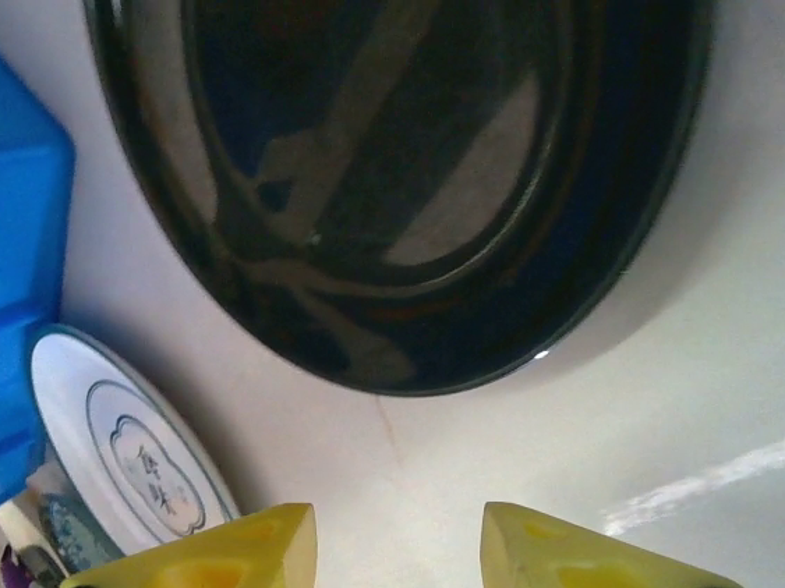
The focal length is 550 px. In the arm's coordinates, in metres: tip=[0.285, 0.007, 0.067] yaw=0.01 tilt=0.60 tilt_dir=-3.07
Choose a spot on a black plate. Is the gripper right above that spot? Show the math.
Black plate: pixel (409, 187)
Where the gripper would land: (525, 383)
Error right in the image ≈ -0.032 m
Error up in the image ≈ 0.043 m
Image right, in the arm's axes = (cos(yaw), sin(yaw)) = (cos(0.01), sin(0.01)) = (1.000, 0.010)
Image up, in the arm's axes = (-sin(yaw), cos(yaw)) = (-0.010, 1.000)
Move = error right · image right + error up · image up = -0.032 · (1.000, 0.010) + 0.043 · (-0.010, 1.000) = (-0.032, 0.043) m
Goal = tip + move = (0.285, 0.007) + (-0.032, 0.043) = (0.253, 0.050) m
Distance to move = √((-0.032)² + 0.043²) = 0.054 m
Lined up (within 0.02 m)? 0.054 ≥ 0.02, so no
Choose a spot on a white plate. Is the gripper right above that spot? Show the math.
White plate: pixel (135, 463)
Where the gripper would land: (525, 383)
Error right in the image ≈ -0.206 m
Error up in the image ≈ -0.131 m
Image right, in the arm's axes = (cos(yaw), sin(yaw)) = (cos(0.01), sin(0.01)) = (1.000, 0.010)
Image up, in the arm's axes = (-sin(yaw), cos(yaw)) = (-0.010, 1.000)
Move = error right · image right + error up · image up = -0.206 · (1.000, 0.010) + (-0.131) · (-0.010, 1.000) = (-0.205, -0.133) m
Goal = tip + move = (0.285, 0.007) + (-0.205, -0.133) = (0.080, -0.126) m
Distance to move = √((-0.205)² + (-0.133)²) = 0.244 m
Lined up (within 0.02 m)? 0.244 ≥ 0.02, so no
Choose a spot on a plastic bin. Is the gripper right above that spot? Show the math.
Plastic bin: pixel (9, 149)
Where the gripper would land: (525, 383)
Error right in the image ≈ -0.182 m
Error up in the image ≈ 0.040 m
Image right, in the arm's axes = (cos(yaw), sin(yaw)) = (cos(0.01), sin(0.01)) = (1.000, 0.010)
Image up, in the arm's axes = (-sin(yaw), cos(yaw)) = (-0.010, 1.000)
Move = error right · image right + error up · image up = -0.182 · (1.000, 0.010) + 0.040 · (-0.010, 1.000) = (-0.182, 0.038) m
Goal = tip + move = (0.285, 0.007) + (-0.182, 0.038) = (0.103, 0.045) m
Distance to move = √((-0.182)² + 0.038²) = 0.186 m
Lined up (within 0.02 m)? 0.186 ≥ 0.02, so no
